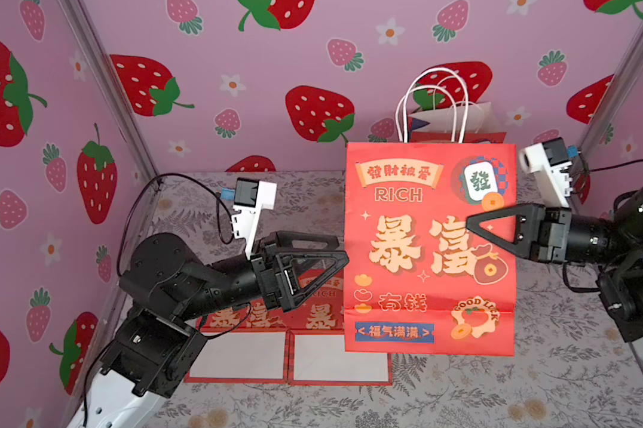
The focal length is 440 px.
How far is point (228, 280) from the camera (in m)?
0.493
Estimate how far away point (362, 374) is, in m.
0.875
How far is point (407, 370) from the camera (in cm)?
89.1
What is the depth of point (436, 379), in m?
0.880
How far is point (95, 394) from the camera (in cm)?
43.8
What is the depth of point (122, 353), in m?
0.459
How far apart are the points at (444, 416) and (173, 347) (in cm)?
58.5
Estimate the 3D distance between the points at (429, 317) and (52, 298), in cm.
72.4
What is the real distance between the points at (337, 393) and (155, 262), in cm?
55.7
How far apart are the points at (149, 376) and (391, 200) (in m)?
0.332
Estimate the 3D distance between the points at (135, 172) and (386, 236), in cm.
91.0
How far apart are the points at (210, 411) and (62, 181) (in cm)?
54.1
